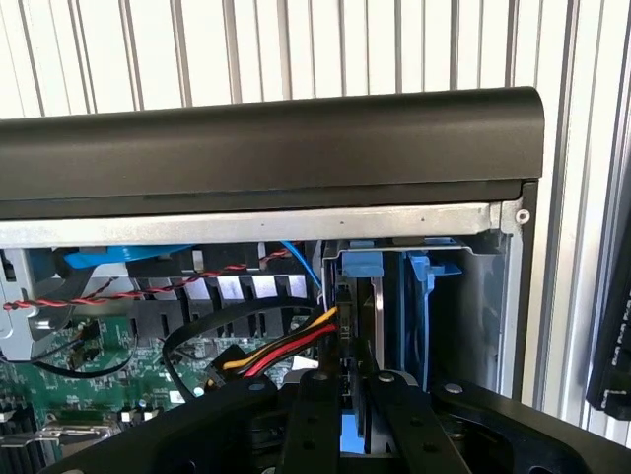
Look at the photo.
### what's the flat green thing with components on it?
a circuit board

### Could you estimate how far the spot at pixel (496, 406) is from the camera?
9.3 cm

### Under 60 cm from the camera, the spot at pixel (115, 82)? Reply YES or NO.
YES

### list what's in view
open computer case, green circuit board, cables, blue plastic parts, black gripper, ribbed metal surface

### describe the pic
A black gripper reaches into an open computer case with wiring and blue plastic parts inside, set on a ribbed metallic surface.

### Pick the nearer of the spot at pixel (446, 155) and the point at (362, 267).
the spot at pixel (446, 155)

### which one closer to camera, the spot at pixel (379, 116) or the spot at pixel (96, 342)?
the spot at pixel (379, 116)

